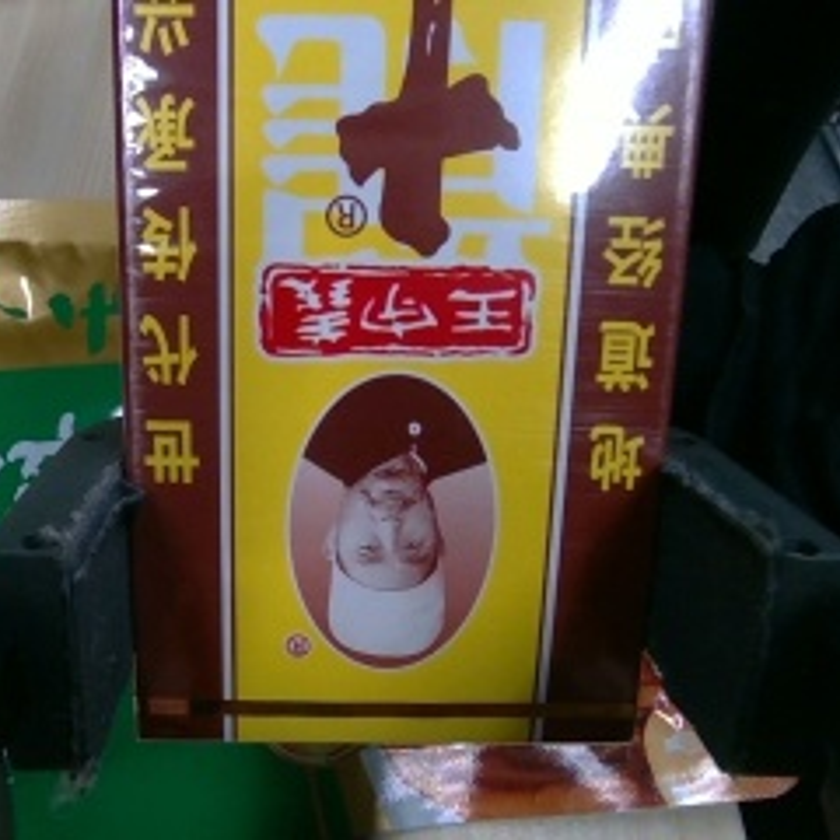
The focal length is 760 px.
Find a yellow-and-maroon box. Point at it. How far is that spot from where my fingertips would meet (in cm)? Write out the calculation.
Where the fingertips would meet: pixel (376, 471), depth ≈ 11.4 cm
Yellow-and-maroon box: pixel (407, 162), depth ≈ 7.6 cm
Ahead = object depth - fingertip depth = 7.6 - 11.4 = -3.8 cm
Right of the fingertips ≈ 0.0 cm
Down from the fingertips ≈ -3.3 cm
Straight-line distance = √(ahead² + right² + down²) = √((-3.8)² + 0.0² + (-3.3)²) = 5.0 cm
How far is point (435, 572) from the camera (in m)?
0.084
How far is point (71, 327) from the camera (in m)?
0.185
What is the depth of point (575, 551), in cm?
8.4
